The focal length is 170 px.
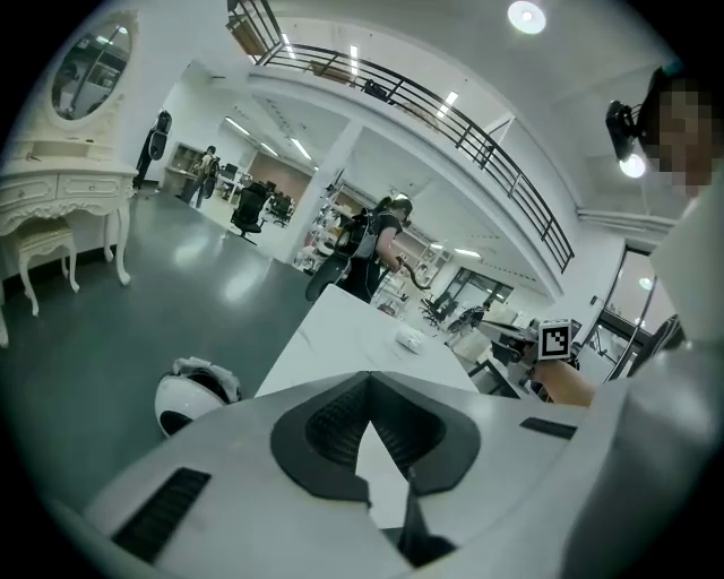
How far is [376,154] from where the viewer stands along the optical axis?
2883mm

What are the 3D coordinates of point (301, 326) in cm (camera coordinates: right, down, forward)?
(-14.8, 8.4, 37.2)

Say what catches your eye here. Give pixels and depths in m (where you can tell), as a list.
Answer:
- round white trash bin (191, 399)
- white marble table (334, 327): 0.446 m

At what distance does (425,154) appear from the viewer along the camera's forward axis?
2.013 m

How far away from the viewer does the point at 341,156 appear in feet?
6.583

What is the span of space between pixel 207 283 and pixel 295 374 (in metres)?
1.606

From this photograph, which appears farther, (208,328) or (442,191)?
(442,191)

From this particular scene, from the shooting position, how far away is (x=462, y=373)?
0.624 metres

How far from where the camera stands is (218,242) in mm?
1870

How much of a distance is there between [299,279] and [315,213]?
100.4 centimetres

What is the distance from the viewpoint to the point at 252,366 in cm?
89.5

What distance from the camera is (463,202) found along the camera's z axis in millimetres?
2653

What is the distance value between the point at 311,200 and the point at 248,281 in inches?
53.98

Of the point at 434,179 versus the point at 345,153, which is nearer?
the point at 345,153

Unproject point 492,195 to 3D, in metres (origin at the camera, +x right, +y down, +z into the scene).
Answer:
(1.967, -1.477, 2.103)

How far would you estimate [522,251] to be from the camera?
246.7 cm

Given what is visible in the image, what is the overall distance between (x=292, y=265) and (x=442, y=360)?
2624 mm

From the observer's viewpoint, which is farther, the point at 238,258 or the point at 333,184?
the point at 333,184
